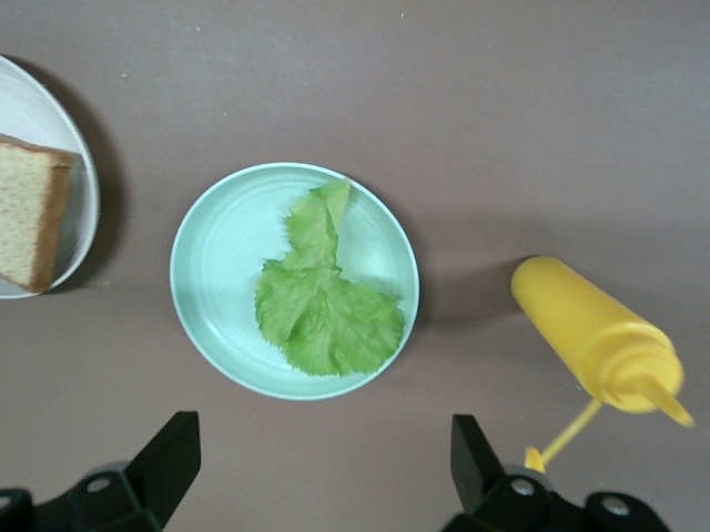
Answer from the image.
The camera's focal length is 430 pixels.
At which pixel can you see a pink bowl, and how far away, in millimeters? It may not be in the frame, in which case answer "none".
none
State the lateral offset of the yellow mustard bottle located at column 596, row 337 with respect to the gripper tips. (Unit: millimeters) Roughly is fine. It may not be in the frame, in which case answer "none".
right: 135
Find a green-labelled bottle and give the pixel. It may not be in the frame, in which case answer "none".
none
